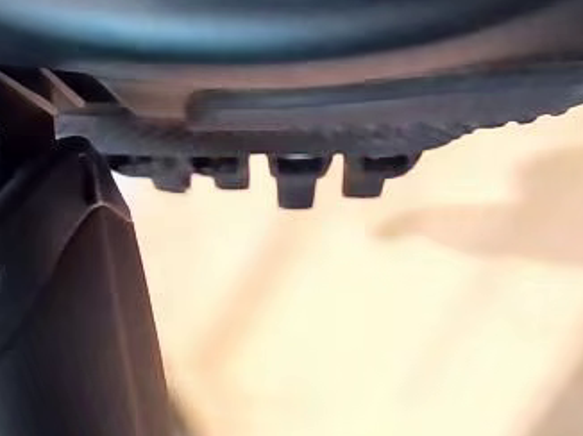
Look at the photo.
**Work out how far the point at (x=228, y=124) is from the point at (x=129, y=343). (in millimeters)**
33 mm.

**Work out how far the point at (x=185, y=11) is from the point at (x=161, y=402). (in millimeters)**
58 mm.

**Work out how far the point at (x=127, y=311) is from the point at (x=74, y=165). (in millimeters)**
22 mm.

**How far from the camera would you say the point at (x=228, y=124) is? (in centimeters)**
7.2 cm.

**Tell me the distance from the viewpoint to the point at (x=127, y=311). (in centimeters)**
7.1 cm.

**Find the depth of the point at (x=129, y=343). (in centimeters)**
7.1 cm.

